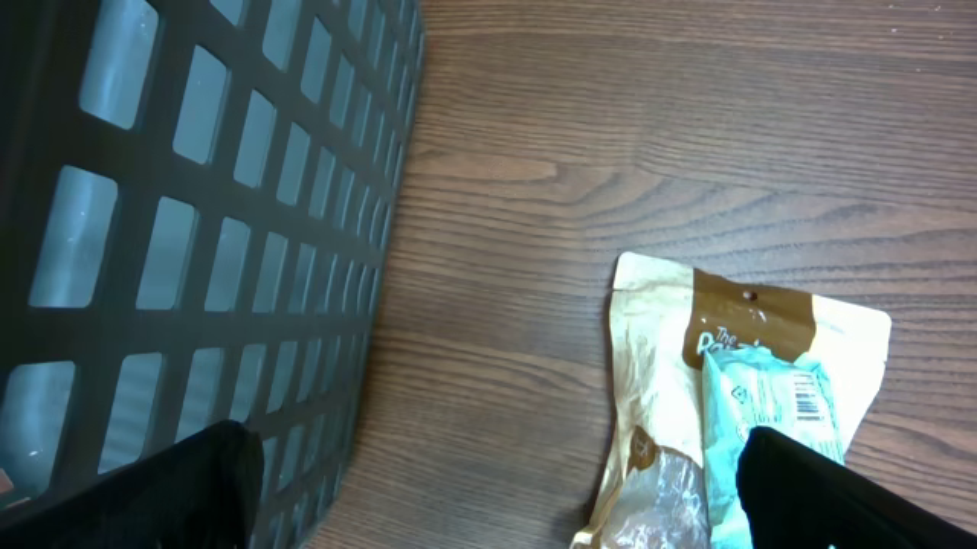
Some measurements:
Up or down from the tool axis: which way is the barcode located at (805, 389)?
down

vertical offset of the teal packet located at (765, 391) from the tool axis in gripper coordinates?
down: 87 mm

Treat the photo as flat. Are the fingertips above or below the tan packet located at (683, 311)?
below

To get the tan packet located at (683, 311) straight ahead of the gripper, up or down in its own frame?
down

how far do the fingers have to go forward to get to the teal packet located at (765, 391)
125 mm

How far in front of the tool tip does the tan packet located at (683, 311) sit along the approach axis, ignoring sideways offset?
166 mm

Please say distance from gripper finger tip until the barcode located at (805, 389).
228 mm

